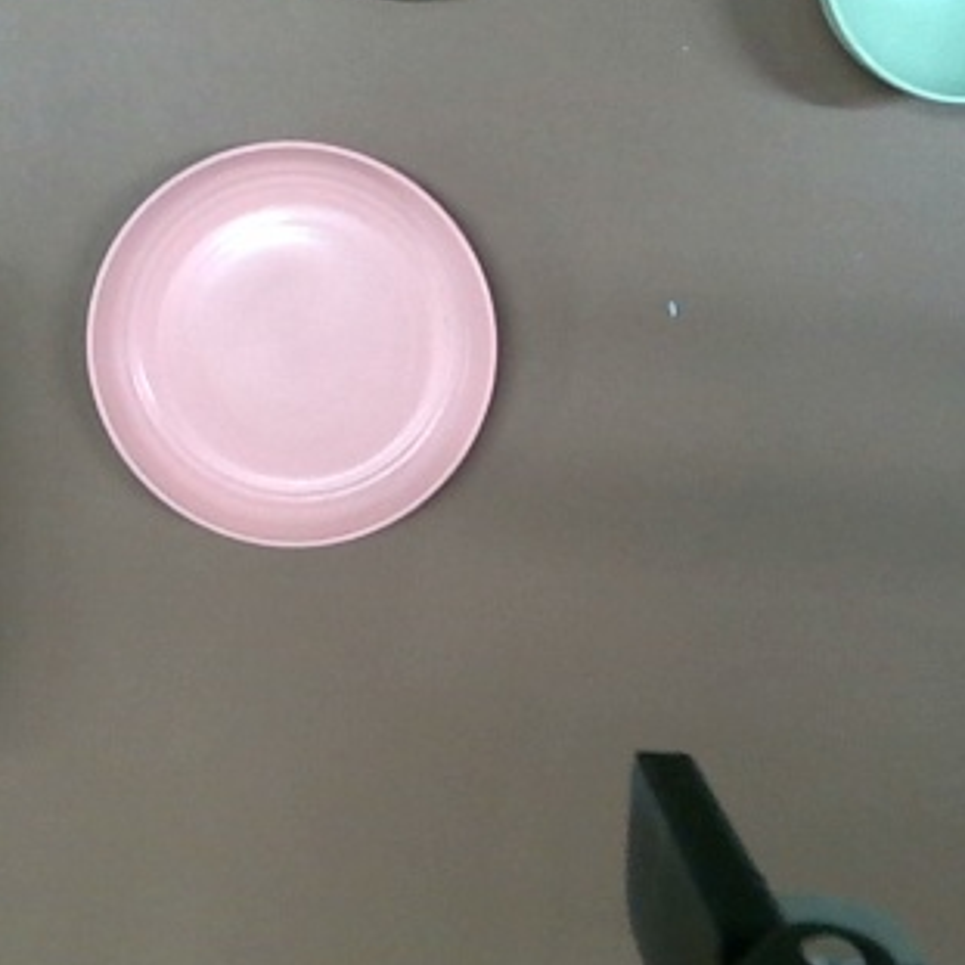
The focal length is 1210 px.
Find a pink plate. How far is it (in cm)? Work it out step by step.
Position in the image: (290, 342)
Edge pixels: (88, 345), (498, 345)
Span in the image = 498 - 88 = 410 px
Physical span ≈ 20.1 cm
Distance = focal length * physical span / span in the image = 1210 * 20.1 / 410 = 59.3 cm
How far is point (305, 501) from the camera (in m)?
0.611
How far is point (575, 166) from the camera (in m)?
0.586
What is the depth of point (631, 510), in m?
0.614
